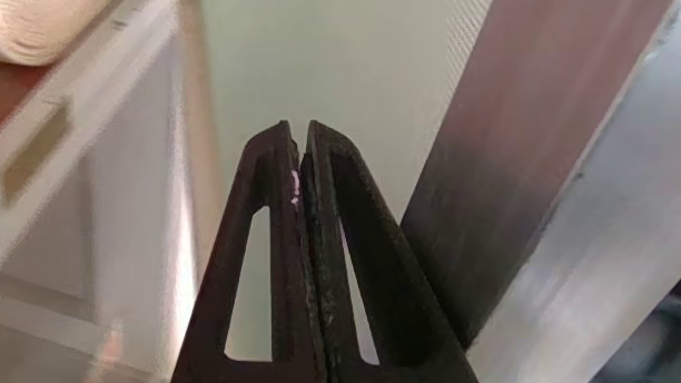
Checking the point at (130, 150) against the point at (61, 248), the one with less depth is the point at (61, 248).
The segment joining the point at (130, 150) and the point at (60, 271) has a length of 15.2 cm.
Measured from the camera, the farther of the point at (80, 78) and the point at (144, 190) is the point at (144, 190).
